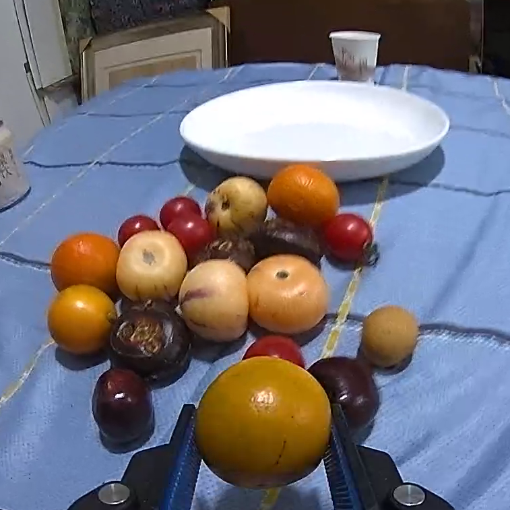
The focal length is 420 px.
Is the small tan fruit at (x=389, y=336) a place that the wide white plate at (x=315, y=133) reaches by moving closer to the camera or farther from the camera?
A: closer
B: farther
A
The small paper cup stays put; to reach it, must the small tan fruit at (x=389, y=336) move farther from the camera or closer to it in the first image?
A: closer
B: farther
B
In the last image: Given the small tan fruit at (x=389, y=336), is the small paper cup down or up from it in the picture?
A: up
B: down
A
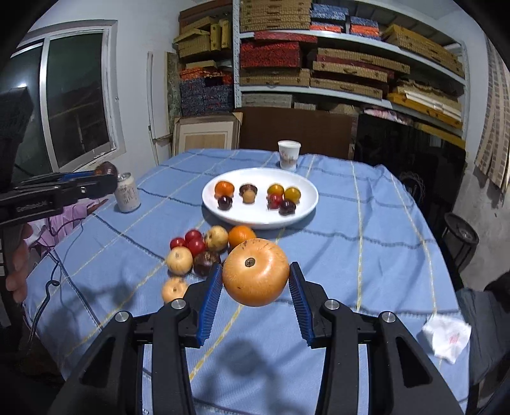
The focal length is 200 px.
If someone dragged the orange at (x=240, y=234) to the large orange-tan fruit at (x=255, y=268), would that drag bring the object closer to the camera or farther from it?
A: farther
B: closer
B
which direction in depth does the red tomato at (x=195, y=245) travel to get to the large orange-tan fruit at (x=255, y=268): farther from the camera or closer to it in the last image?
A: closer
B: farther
A
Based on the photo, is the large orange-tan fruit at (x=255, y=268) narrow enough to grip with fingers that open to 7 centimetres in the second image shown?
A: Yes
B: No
A
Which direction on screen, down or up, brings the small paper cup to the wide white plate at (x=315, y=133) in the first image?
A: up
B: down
B
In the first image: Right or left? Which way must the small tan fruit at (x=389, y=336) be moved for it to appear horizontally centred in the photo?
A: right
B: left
B
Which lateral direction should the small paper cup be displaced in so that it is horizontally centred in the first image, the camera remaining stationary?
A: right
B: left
B
